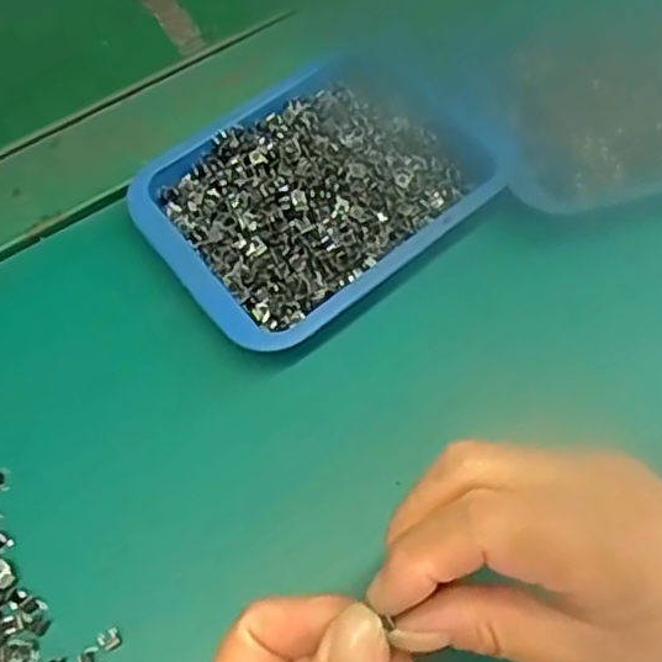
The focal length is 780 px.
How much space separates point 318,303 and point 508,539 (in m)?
0.167

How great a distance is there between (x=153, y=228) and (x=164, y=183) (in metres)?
0.030

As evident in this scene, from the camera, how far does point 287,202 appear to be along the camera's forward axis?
356 millimetres

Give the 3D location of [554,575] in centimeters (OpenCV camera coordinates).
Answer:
(5.6, 6.1, 19.8)

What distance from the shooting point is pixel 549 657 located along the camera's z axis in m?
0.212

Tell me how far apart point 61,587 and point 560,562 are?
8.01 inches

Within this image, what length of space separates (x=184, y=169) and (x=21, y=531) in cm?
17.6

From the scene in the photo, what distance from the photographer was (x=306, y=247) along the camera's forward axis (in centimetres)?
35.0

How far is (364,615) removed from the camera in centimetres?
21.7

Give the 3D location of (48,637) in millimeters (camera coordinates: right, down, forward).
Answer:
(-107, 116, 301)

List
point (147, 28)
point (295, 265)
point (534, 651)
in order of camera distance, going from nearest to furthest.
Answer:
point (534, 651) < point (295, 265) < point (147, 28)

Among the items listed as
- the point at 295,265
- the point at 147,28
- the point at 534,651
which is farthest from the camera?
the point at 147,28

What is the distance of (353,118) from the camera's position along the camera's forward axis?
1.243 ft

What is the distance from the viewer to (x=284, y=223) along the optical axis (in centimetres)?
35.2

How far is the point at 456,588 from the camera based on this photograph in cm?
21.3

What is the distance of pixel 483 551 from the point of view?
199 millimetres

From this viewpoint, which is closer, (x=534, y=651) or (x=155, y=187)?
(x=534, y=651)

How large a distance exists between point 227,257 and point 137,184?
0.058 meters

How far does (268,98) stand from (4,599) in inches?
10.05

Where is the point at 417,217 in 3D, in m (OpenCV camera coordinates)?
(0.040, -0.052, 0.360)

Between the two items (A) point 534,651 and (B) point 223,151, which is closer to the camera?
(A) point 534,651

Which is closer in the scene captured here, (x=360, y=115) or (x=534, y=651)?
(x=534, y=651)

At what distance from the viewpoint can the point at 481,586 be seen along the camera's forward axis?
0.701 ft
